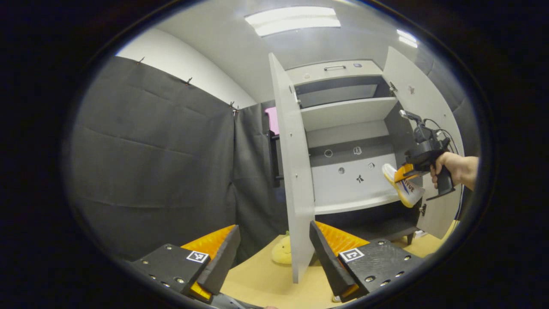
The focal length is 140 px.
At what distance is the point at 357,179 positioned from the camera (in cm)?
65.5

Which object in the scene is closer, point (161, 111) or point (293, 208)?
point (293, 208)

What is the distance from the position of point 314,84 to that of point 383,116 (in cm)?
49.9

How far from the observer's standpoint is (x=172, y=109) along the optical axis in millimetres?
752

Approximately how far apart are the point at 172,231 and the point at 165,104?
3.165ft

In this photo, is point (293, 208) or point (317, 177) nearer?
point (293, 208)

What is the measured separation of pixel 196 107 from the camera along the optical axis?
0.97 meters

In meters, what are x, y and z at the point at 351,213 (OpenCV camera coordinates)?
(0.394, 0.326, 0.569)

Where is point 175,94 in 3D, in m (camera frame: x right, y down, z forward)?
(-0.790, -0.567, 0.784)

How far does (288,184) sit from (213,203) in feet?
2.72

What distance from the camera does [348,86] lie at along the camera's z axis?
679 millimetres

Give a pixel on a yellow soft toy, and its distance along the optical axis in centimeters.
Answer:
[282, 253], 61.4 centimeters

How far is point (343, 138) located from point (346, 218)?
20.24 inches

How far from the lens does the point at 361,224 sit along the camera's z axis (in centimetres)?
53.3

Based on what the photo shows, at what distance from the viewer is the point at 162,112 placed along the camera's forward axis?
0.68 m

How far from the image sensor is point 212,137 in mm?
1052

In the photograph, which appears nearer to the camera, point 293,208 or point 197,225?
point 293,208

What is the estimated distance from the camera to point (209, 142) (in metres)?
1.01
